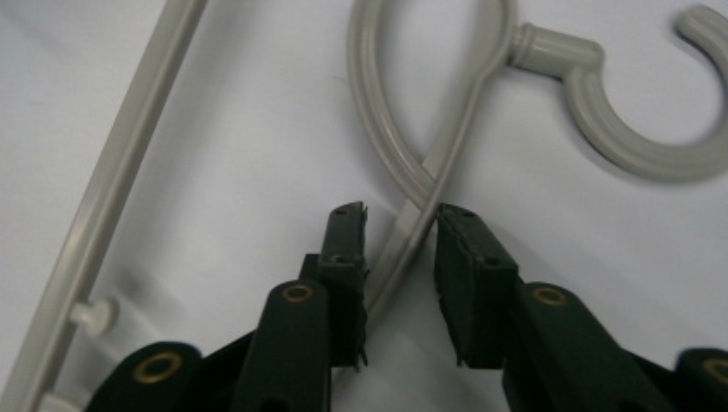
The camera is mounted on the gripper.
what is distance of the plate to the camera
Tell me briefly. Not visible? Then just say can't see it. can't see it
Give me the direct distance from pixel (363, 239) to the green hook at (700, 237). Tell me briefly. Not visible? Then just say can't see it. can't see it
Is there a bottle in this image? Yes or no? no
